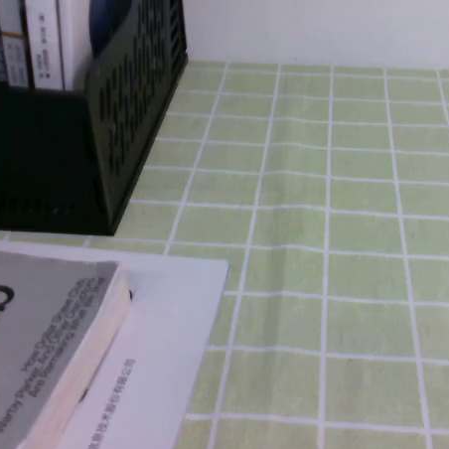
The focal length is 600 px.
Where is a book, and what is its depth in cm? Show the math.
Pixel: (57, 312)
Edges: (58, 259), (58, 439)
Apparent size = 439 − 259 = 180 px
Actual size ≈ 8.7 cm
Distance from the camera = focal length × actual size / apparent size = 600 × 8.7 / 180 = 29.0 cm
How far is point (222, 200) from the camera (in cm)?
41.6
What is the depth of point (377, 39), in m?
0.577
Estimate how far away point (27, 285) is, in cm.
28.6
